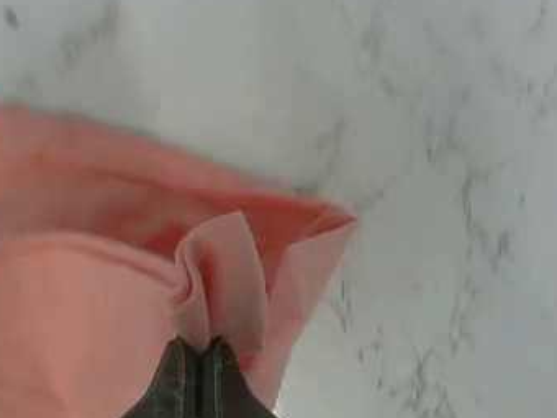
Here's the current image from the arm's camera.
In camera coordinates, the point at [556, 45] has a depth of 31.3 centimetres.
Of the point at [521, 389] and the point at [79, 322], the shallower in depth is the point at [79, 322].
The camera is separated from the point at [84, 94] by 27.4 centimetres.
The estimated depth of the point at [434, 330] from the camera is 29.7 centimetres.
